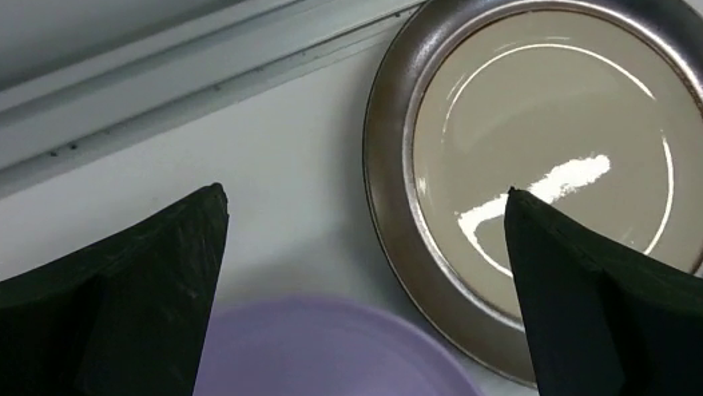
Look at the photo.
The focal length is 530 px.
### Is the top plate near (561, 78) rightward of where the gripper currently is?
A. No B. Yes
B

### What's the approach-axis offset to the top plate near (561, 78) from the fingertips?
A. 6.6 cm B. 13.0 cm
B

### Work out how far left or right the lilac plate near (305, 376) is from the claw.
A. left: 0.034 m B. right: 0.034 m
A

